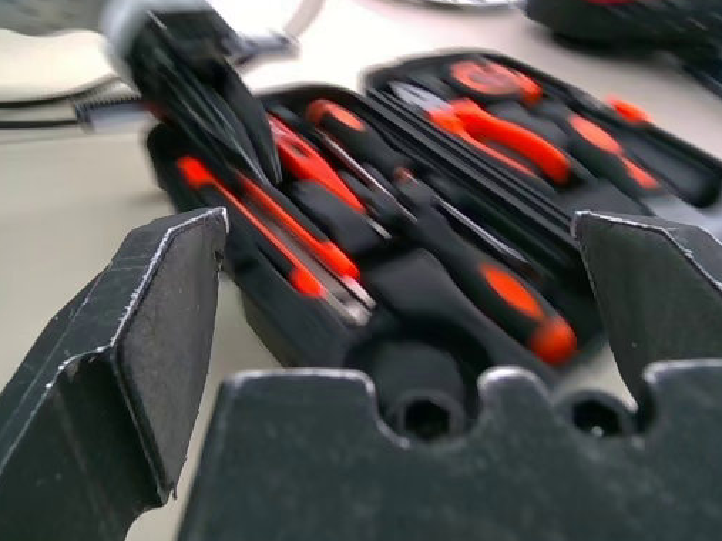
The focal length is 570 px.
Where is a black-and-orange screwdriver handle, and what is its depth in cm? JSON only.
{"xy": [493, 288], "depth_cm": 23.8}
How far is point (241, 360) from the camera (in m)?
0.225
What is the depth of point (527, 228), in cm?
27.4
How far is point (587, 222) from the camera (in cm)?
10.2
